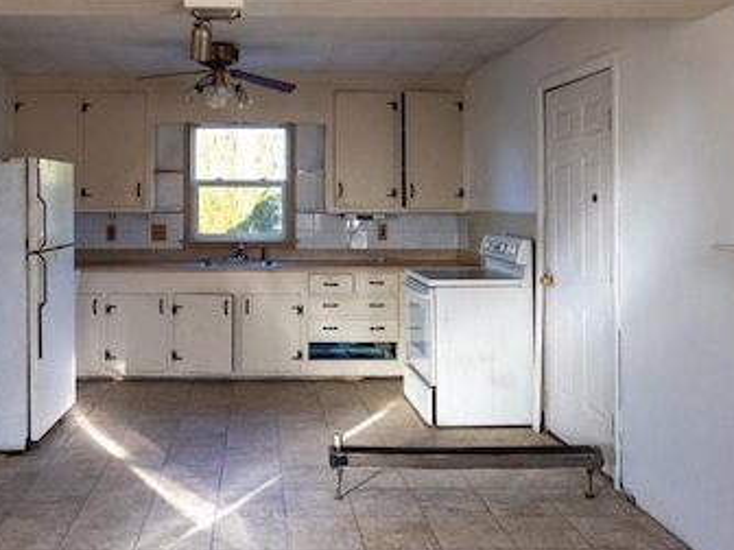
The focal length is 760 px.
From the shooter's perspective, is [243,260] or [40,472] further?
[243,260]

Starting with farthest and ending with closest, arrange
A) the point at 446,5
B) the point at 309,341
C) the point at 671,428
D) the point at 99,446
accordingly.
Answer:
the point at 309,341 → the point at 99,446 → the point at 671,428 → the point at 446,5

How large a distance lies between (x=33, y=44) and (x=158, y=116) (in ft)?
4.14

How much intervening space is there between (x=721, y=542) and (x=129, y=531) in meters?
2.18

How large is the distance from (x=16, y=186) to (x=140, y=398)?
1771 millimetres

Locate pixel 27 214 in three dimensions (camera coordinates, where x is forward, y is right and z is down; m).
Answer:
(3.80, -1.80, -0.32)

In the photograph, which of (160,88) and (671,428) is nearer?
(671,428)

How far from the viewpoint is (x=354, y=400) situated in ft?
16.7

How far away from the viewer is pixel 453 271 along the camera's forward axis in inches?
197

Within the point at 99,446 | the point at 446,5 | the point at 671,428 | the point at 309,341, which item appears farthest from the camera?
the point at 309,341

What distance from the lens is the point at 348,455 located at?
3.39 metres

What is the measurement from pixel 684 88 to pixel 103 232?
4306mm

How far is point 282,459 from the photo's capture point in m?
3.92

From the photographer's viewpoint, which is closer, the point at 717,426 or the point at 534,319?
the point at 717,426

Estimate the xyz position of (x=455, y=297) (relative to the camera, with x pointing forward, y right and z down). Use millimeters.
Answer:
(4478, 486, 124)

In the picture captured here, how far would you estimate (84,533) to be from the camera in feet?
9.65

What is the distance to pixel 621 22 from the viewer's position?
11.4 feet

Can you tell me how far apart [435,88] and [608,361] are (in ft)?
9.31

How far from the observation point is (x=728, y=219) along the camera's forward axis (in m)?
2.77

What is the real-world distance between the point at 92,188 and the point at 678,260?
407 centimetres

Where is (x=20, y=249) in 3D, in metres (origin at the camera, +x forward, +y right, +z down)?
(3.80, -1.83, -0.13)

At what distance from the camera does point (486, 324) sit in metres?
4.52

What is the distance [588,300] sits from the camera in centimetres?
392
